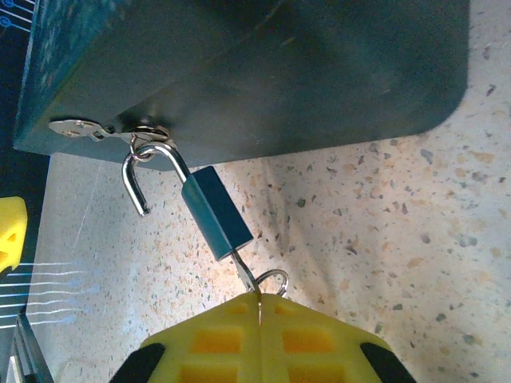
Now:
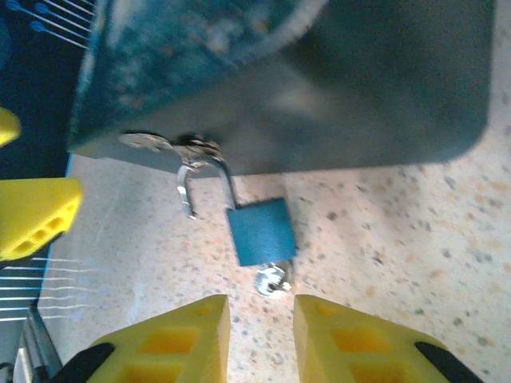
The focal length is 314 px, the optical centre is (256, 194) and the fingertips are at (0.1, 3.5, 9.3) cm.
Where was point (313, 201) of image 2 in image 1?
[281, 187]
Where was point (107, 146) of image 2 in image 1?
[51, 139]
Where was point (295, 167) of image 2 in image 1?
[258, 150]
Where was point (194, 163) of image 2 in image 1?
[141, 151]
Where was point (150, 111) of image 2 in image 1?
[57, 87]
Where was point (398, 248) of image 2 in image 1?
[372, 235]
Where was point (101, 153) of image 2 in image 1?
[53, 148]
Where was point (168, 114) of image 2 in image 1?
[81, 91]
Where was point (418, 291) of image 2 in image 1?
[396, 283]
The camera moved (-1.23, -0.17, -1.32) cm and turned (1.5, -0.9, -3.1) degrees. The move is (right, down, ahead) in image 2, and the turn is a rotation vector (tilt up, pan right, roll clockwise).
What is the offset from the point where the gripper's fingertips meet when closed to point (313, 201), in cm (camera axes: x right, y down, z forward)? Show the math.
Match in image 1: (281, 187)
Lens distortion: small
With the camera's turn undone = (281, 187) rotated by (-1.5, 0.9, 3.1) degrees = (286, 197)
Shift in x = 286 − 313 = -27 px
Pixels from centre = 286 − 256 = 30 px
Depth = (focal length × move right − pixels from centre × move ahead) / shift = (314 × (-1.23) − 30 × (-1.32)) / (-27) = (-386.22 − (-39.6)) / (-27) = -346.62 / (-27) = 12.8 cm
Right of the camera = (x − centre x) × depth / focal length = (313 − 256) × 12.8 / 314 = 2.3 cm
Down from the camera = (y − centre y) × depth / focal length = (201 − 194) × 12.8 / 314 = 0.3 cm
From the fingertips = (right, down, depth) − fingertips = (2.3, 0.3, 12.8) − (0.1, 3.5, 9.3) = (2.2, -3.2, 3.5) cm
Between the fingers? no
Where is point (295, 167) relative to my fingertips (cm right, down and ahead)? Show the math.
Match in image 1: (258, 150)
Lens distortion: small
With the camera's turn undone = (258, 150) rotated by (-1.5, 0.9, 3.1) degrees = (265, 159)
Shift in x = 265 − 295 = -30 px
Pixels from centre = 265 − 256 = 9 px
Depth = (focal length × move right − pixels from centre × move ahead) / shift = (314 × (-1.23) − 9 × (-1.32)) / (-30) = (-386.22 − (-11.88)) / (-30) = -374.34 / (-30) = 12.5 cm
Right of the camera = (x − centre x) × depth / focal length = (295 − 256) × 12.5 / 314 = 1.6 cm
Down from the camera = (y − centre y) × depth / focal length = (167 − 194) × 12.5 / 314 = -1.1 cm
From the fingertips = (right, down, depth) − fingertips = (1.6, -1.1, 12.5) − (0.1, 3.5, 9.3) = (1.5, -4.6, 3.2) cm
Between the fingers? no
